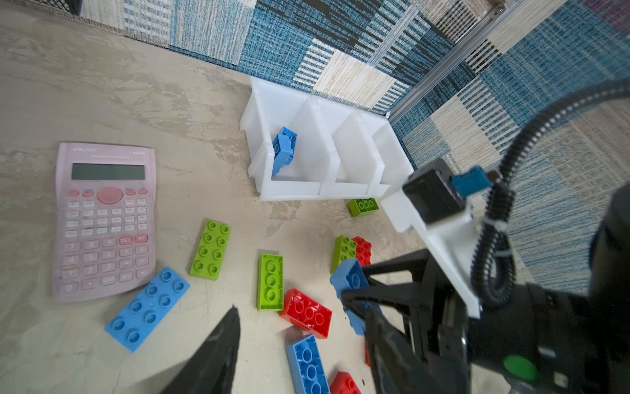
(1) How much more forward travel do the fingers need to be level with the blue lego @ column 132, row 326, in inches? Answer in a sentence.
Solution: The forward distance from the fingertips along the approach axis to the blue lego @ column 132, row 326 is 2.5 inches.
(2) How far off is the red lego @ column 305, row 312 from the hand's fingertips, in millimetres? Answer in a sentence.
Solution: The straight-line distance between the gripper tips and the red lego @ column 305, row 312 is 208 millimetres.
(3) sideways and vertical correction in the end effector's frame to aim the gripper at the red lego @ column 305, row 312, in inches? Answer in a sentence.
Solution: The in-plane displacement from the gripper axis to the red lego @ column 305, row 312 amounts to 0.2 inches to the right and 6.6 inches down.
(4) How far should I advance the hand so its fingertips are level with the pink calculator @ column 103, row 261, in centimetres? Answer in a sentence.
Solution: The gripper's remaining advance to be level with the pink calculator @ column 103, row 261 is 10.1 centimetres.
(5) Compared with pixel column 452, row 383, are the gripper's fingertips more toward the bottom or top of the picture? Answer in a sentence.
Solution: The gripper's fingertips are nearer the top of the picture than pixel column 452, row 383.
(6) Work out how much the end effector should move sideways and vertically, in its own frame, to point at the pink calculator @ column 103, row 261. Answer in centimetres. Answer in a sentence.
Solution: The sideways and vertical offset from the gripper's axis to the pink calculator @ column 103, row 261 is 18.8 centimetres to the left and 6.5 centimetres down.
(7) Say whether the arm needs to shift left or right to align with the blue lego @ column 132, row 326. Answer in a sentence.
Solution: The side of the gripper that the blue lego @ column 132, row 326 is on is the left.
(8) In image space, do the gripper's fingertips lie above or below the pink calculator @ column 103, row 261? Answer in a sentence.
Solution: The gripper's fingertips appear below the pink calculator @ column 103, row 261 in the frame.
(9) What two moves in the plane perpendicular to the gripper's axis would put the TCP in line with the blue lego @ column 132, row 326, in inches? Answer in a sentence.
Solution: To center the blue lego @ column 132, row 326 on the tool axis, the gripper moves 5.9 inches to the left and 4.0 inches down.
